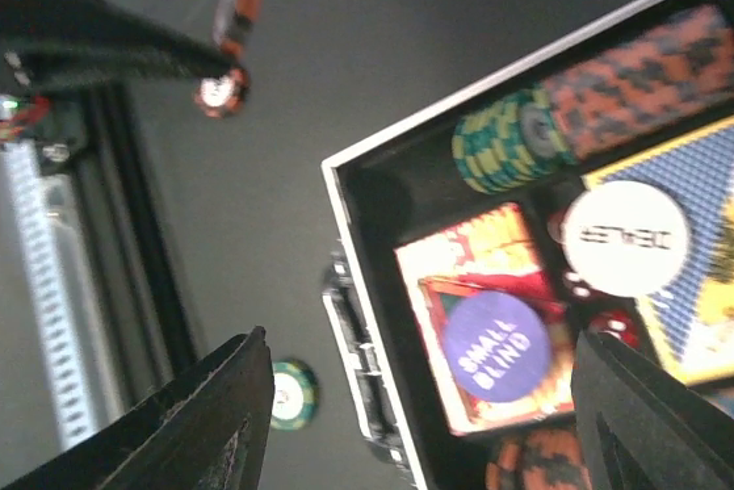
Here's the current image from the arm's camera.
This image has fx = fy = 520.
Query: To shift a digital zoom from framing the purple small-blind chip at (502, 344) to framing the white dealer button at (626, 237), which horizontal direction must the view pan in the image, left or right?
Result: right
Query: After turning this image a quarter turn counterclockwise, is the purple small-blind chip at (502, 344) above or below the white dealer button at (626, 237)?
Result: below
